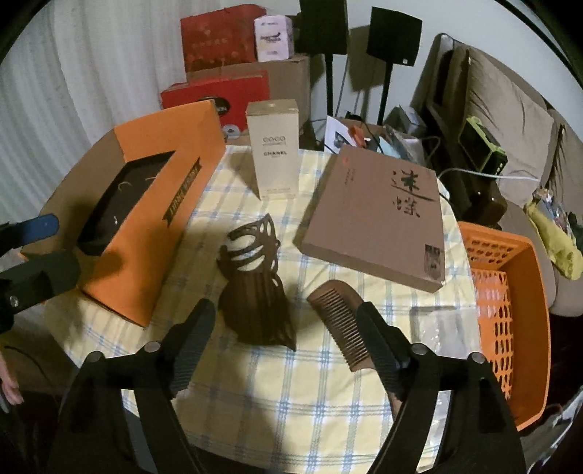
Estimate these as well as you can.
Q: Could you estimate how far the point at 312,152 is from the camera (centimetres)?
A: 33.0cm.
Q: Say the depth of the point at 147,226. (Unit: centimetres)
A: 16.8cm.
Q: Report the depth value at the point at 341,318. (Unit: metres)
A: 0.186m.
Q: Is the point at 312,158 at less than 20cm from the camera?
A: No.
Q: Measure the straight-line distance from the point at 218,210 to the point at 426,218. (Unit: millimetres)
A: 249mm.
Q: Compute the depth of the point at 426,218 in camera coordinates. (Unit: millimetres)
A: 220mm.
